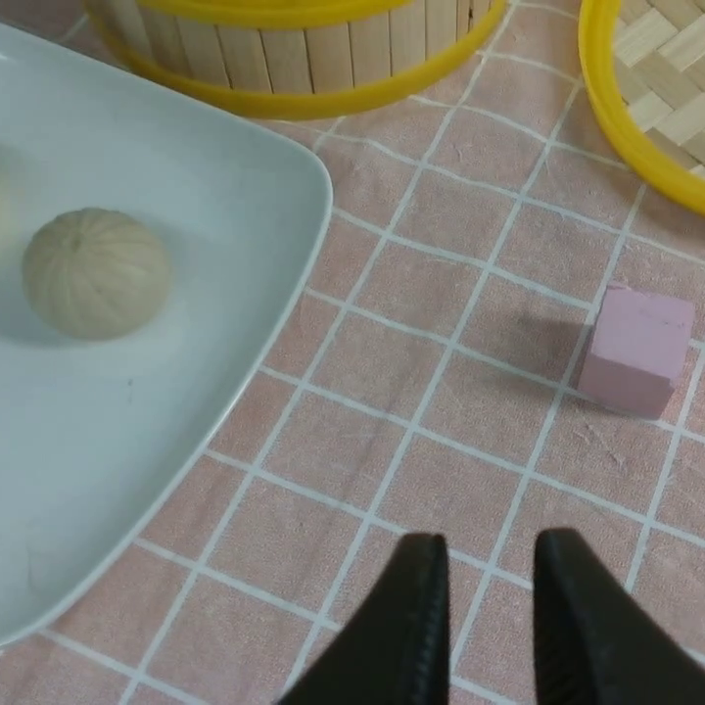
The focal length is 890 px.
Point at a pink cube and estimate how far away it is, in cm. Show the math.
Location: (639, 344)
Opposite edges: (620, 410), (654, 293)
Span in the image = √((654 - 620)² + (410 - 293)²) = 122 px
Real span ≈ 4.7 cm
Distance = focal length · real span / span in the image = 890 · 4.7 / 122 = 34.3 cm
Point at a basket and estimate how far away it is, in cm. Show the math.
Location: (291, 60)
Opposite edges: (121, 59), (465, 59)
Span in the image = 465 - 121 = 344 px
Real span ≈ 16.1 cm
Distance = focal length · real span / span in the image = 890 · 16.1 / 344 = 41.7 cm
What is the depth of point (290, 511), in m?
0.325
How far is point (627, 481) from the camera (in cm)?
33.4
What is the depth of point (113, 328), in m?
0.334
